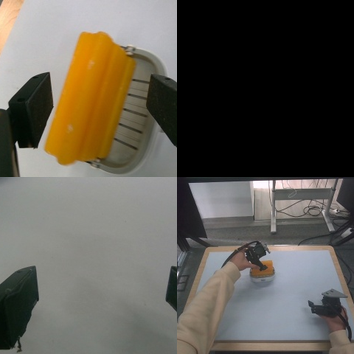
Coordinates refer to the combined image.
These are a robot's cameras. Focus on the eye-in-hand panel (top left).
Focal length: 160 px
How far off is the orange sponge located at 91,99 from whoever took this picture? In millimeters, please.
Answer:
143 millimeters, roughly.
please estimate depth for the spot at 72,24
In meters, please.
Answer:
That's 0.23 meters.
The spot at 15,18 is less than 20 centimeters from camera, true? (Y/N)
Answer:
N
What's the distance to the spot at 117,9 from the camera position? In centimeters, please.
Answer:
Close to 22 centimeters.
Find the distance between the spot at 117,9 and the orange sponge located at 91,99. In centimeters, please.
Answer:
I get 15 centimeters.
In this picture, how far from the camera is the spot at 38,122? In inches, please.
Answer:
Estimated at 3 inches.
